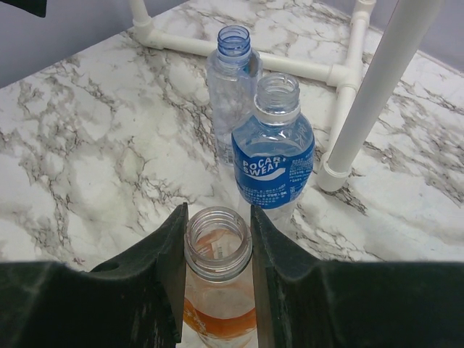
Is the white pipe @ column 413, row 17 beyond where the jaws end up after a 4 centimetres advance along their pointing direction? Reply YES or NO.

YES

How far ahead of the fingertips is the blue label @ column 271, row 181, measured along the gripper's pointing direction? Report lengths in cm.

5.9 centimetres

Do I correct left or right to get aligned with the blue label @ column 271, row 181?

right

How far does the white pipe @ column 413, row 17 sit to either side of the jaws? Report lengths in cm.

11.8 centimetres to the right

